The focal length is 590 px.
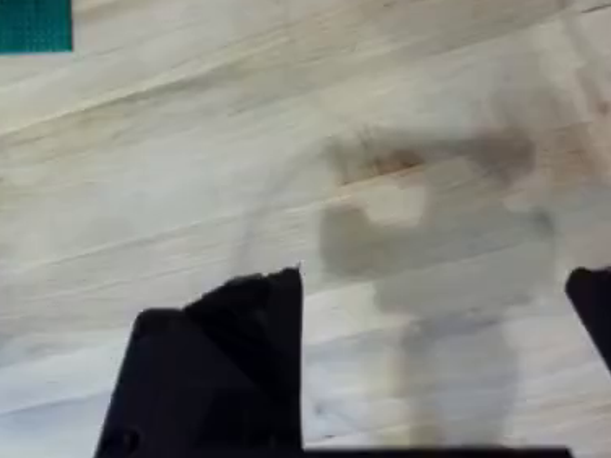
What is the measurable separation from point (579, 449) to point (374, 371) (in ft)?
0.629

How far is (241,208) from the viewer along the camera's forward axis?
56.1 centimetres

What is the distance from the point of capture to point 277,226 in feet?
1.826

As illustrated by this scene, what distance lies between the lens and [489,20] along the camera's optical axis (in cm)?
52.2

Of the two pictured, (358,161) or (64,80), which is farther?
(64,80)

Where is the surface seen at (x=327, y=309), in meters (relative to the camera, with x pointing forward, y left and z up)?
(0.552, -0.020, -0.075)

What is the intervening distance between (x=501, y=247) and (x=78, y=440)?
1.494 ft

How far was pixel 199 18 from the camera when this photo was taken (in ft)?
1.837

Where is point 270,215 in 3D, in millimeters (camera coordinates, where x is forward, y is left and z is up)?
(557, 33, 13)

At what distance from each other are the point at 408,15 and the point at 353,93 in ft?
0.272

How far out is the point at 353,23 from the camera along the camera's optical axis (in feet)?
1.769

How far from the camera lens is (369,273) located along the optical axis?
0.546 meters

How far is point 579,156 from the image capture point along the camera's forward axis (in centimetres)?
51.5

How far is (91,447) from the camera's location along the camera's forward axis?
1.947 ft

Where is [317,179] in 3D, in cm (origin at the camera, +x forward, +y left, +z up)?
(54.9, -1.1, 4.6)

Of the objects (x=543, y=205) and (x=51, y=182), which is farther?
(x=51, y=182)

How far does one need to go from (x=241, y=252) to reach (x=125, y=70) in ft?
0.683

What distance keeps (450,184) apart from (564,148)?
0.100 meters

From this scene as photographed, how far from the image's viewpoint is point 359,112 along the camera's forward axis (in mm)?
541

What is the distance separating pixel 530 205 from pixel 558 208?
0.91 inches

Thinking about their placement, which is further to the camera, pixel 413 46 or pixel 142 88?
pixel 142 88
